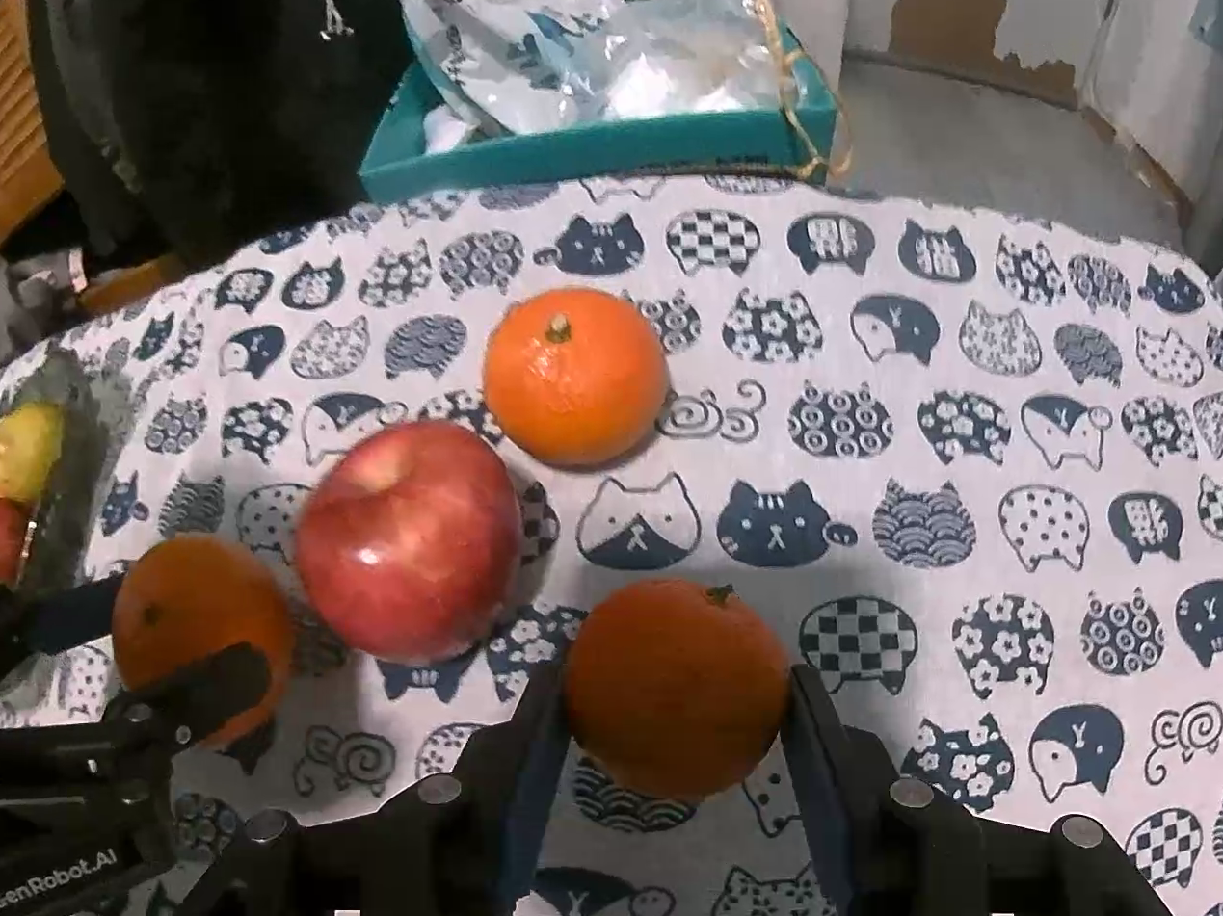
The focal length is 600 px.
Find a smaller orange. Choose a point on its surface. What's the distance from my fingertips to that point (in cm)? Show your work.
Where the fingertips would meet: at (679, 696), depth ≈ 12.9 cm
Smaller orange: at (676, 690), depth ≈ 10.0 cm
Forward = object depth - fingertip depth = 10.0 - 12.9 = -2.9 cm
Right of the fingertips ≈ -0.1 cm
Down from the fingertips ≈ -0.9 cm
Distance = √(forward² + right² + down²) = √((-2.9)² + (-0.1)² + (-0.9)²) = 3.0 cm
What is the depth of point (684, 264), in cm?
24.2
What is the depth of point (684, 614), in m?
0.106
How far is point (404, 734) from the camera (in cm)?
17.8
